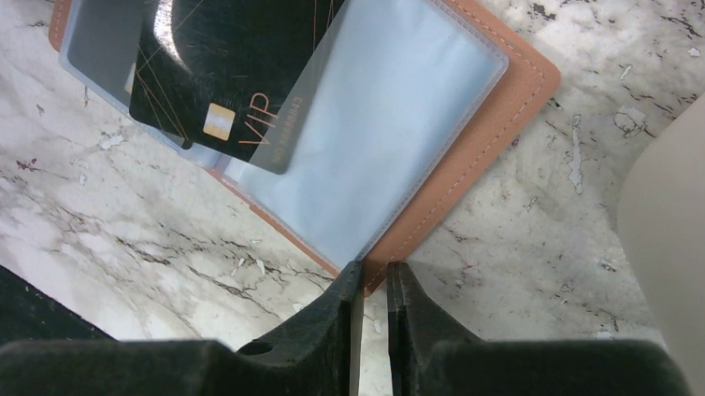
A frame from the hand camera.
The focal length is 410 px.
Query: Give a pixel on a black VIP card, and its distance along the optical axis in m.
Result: (231, 69), 0.130 m
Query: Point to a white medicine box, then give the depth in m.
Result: I don't see the white medicine box anywhere in the frame.
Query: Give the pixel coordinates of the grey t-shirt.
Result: I can't see the grey t-shirt here.
